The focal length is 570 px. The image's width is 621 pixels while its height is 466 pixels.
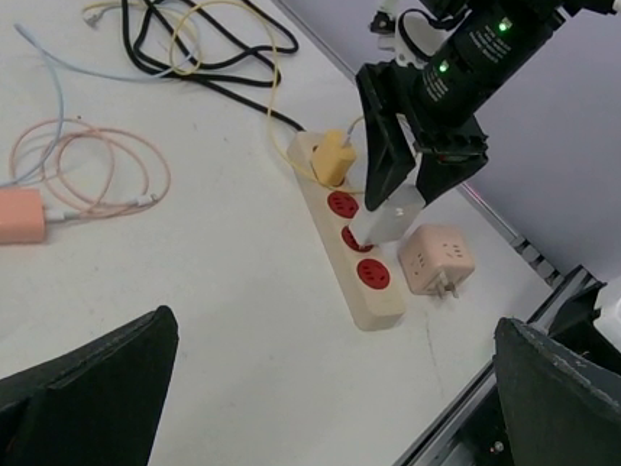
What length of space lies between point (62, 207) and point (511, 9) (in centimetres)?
39.8

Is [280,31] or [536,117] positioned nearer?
[536,117]

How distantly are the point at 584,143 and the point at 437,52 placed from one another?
37.7 cm

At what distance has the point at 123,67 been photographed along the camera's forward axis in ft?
2.16

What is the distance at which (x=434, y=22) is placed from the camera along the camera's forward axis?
45.0 cm

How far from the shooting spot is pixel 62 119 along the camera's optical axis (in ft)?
1.89

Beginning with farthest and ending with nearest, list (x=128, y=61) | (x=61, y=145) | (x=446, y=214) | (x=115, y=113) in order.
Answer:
(x=446, y=214) → (x=128, y=61) → (x=115, y=113) → (x=61, y=145)

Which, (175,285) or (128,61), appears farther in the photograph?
(128,61)

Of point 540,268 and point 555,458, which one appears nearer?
point 555,458

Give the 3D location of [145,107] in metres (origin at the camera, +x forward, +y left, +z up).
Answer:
(0.633, 0.176, 0.134)

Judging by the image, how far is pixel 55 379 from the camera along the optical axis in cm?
9.8

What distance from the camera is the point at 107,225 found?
1.702 feet

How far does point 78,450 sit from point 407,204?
1.496 ft

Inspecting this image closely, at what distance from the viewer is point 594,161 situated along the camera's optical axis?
2.358 feet

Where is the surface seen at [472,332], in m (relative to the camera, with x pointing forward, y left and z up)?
(0.615, -0.181, -0.111)

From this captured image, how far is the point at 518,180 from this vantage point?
0.80m

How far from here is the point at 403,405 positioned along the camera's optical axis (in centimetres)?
51.9

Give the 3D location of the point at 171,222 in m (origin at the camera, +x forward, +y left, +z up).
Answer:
(0.548, 0.130, 0.010)

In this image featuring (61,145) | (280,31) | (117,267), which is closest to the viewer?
(117,267)

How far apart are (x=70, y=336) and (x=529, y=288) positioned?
0.53m

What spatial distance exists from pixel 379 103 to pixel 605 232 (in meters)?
0.45

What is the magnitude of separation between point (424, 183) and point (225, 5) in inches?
18.16

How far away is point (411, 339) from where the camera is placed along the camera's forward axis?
0.57 meters
